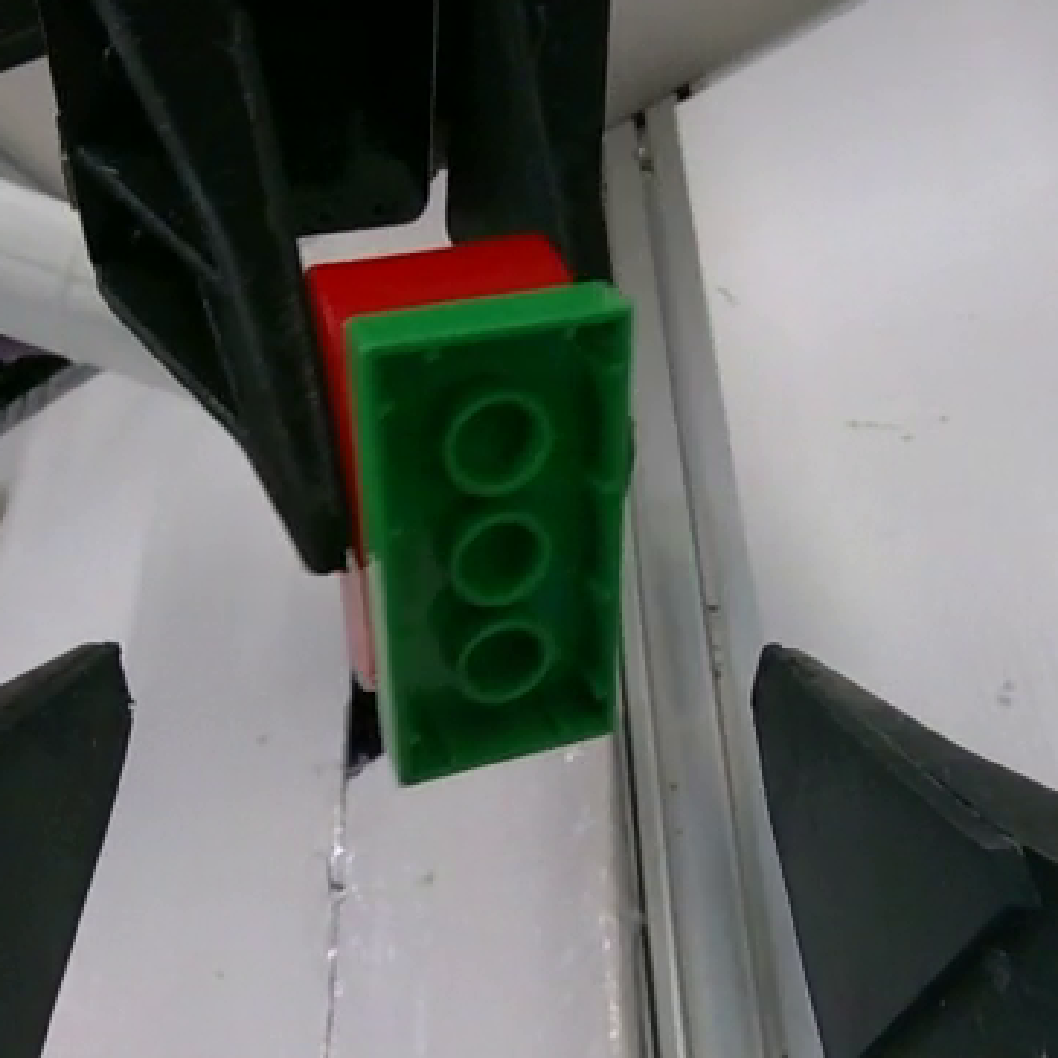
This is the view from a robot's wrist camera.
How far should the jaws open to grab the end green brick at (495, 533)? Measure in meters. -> 0.032 m
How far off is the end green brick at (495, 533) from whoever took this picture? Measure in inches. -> 5.5 in
